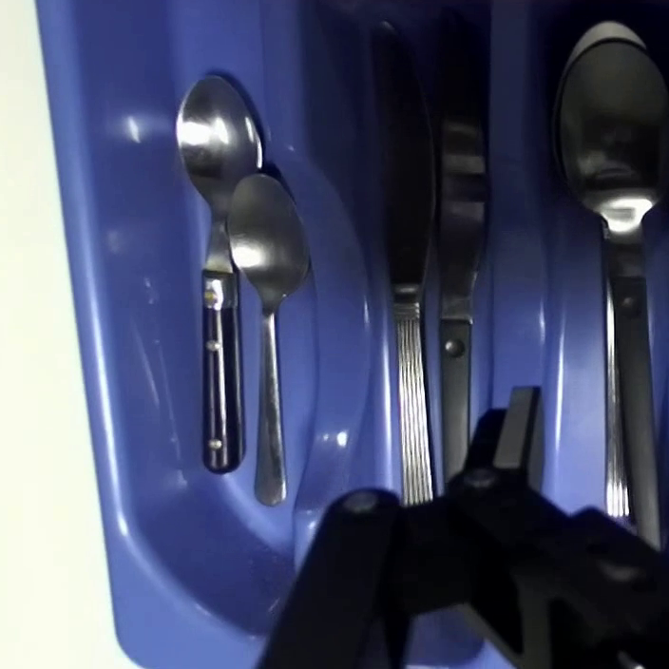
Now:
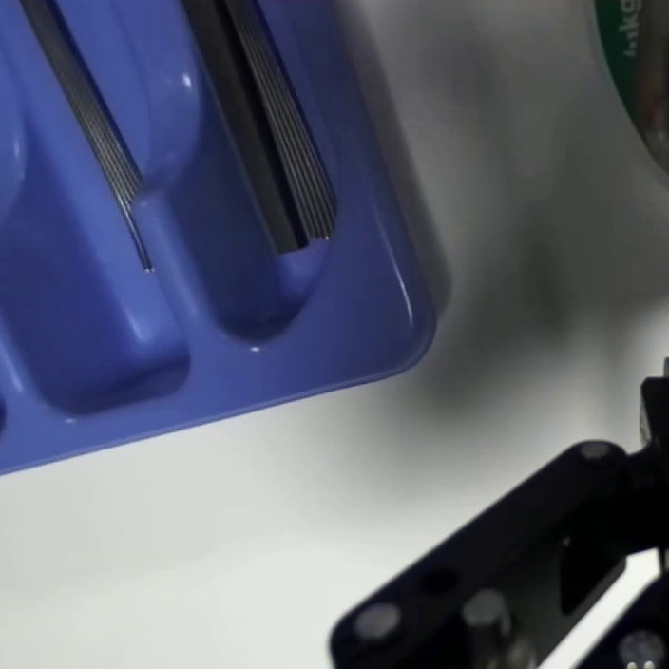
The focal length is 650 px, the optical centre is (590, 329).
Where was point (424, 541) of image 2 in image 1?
out of view
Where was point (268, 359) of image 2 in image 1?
out of view
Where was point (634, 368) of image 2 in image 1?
out of view
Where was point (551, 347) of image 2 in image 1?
out of view
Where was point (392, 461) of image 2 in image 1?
out of view
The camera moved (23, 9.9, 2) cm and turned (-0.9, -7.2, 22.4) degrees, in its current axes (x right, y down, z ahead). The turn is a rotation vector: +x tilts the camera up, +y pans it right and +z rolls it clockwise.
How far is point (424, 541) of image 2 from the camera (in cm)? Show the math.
In image 1: out of view, so can't triangulate
Estimated depth ≈ 27.0 cm
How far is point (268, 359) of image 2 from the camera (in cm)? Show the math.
In image 1: out of view, so can't triangulate
Estimated depth ≈ 20.5 cm
